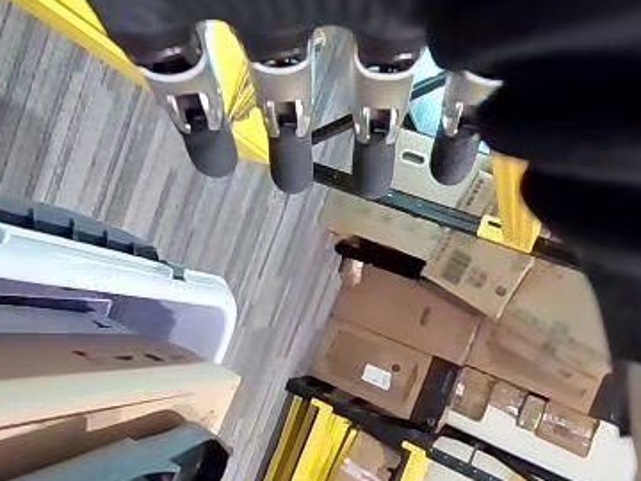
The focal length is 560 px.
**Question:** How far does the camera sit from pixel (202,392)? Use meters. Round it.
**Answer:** 0.42 m

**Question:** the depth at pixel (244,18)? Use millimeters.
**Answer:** 102 mm

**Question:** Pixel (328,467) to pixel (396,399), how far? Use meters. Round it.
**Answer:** 0.33 m

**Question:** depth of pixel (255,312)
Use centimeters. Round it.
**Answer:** 158 cm

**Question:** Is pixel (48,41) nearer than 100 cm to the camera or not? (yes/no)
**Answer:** yes

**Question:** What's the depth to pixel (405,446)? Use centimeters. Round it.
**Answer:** 175 cm

